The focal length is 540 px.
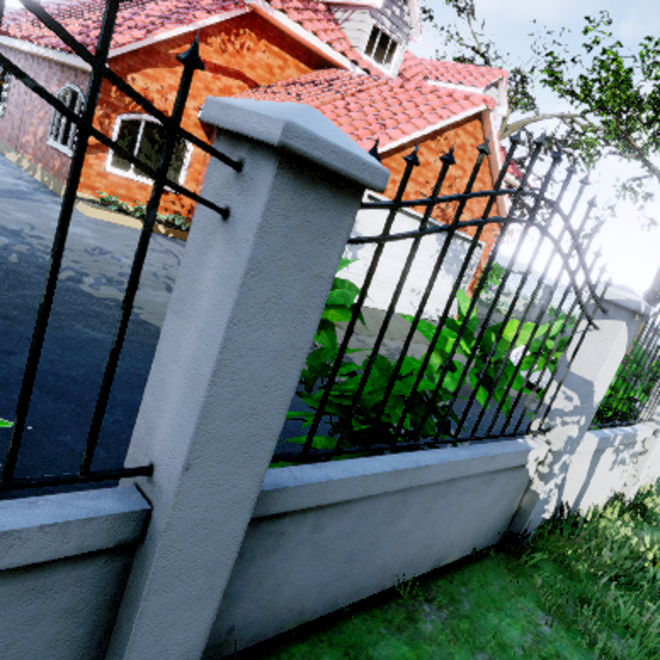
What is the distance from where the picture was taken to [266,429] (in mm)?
1949

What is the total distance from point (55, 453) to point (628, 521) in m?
6.19

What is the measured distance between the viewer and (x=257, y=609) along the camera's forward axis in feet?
8.37

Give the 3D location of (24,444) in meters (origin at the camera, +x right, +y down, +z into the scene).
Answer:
(-2.16, 0.85, 4.23)

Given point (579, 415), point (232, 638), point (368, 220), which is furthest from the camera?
point (368, 220)

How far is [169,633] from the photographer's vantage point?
80.5 inches

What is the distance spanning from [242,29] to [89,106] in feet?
52.2

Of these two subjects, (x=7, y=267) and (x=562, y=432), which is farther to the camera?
(x=7, y=267)

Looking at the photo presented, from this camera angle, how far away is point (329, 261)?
1.83 meters

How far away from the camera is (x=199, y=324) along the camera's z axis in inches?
70.5

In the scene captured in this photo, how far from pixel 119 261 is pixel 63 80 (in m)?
7.71

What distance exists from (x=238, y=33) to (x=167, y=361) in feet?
51.6

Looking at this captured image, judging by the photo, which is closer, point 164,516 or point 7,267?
point 164,516

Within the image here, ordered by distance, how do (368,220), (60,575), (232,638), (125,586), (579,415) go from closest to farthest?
(60,575) → (125,586) → (232,638) → (579,415) → (368,220)

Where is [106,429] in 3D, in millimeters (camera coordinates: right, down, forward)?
(-1818, 843, 4781)

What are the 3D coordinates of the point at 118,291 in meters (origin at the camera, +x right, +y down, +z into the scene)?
(-3.10, -0.54, 8.79)

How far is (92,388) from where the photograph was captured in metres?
5.43

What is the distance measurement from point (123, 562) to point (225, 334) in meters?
0.92

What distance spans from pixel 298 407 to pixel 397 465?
12.6ft

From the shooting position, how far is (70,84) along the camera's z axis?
15227 millimetres

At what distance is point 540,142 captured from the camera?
256 centimetres

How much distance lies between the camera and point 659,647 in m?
3.55

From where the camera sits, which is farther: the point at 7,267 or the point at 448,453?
the point at 7,267
